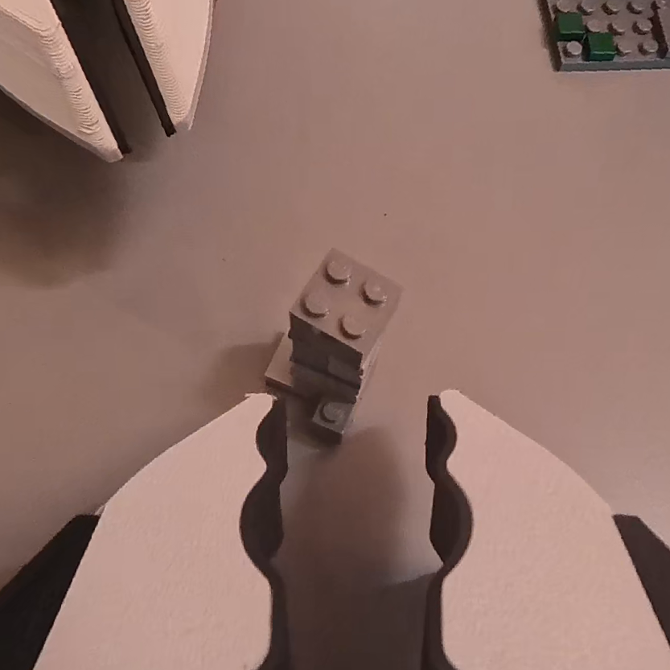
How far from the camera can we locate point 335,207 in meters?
0.19

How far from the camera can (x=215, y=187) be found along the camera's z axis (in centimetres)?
19.0

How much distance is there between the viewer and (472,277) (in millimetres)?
182

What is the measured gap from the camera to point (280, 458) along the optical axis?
11.8 centimetres

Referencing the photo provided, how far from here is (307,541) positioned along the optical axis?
149 mm

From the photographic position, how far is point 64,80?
12.2 cm

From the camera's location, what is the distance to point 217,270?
179mm

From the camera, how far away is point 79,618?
0.07 meters

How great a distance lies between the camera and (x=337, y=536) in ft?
0.49
